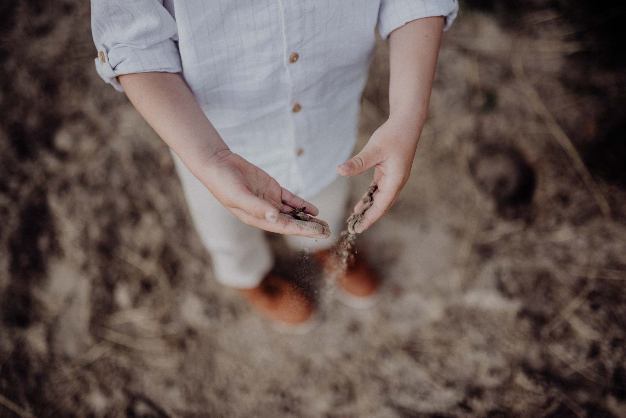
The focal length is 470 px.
Query: What does the brown shoe seen at (281, 304) measure across (inches)? Number only.
Result: 3.0
Query: Would the white trousers seen at (250, 241) make it through a 4 in-wide passage? True or false?
Result: False.
Query: The white trousers seen at (250, 241) — depth (inches)? Number only.
Result: 29.2
Query: How far is the brown shoe seen at (281, 304) away from the white trousers seen at (250, 241) (inches)? Number only.
Result: 6.4
